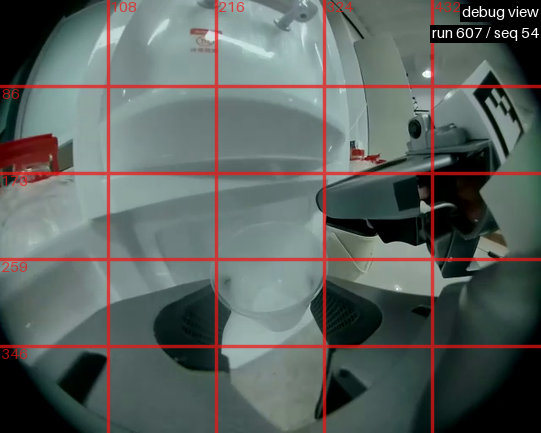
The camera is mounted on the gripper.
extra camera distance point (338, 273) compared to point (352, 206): 331 millimetres
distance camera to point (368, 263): 366 millimetres
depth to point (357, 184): 73 millimetres
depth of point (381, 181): 58 millimetres
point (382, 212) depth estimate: 62 millimetres
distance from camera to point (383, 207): 61 millimetres
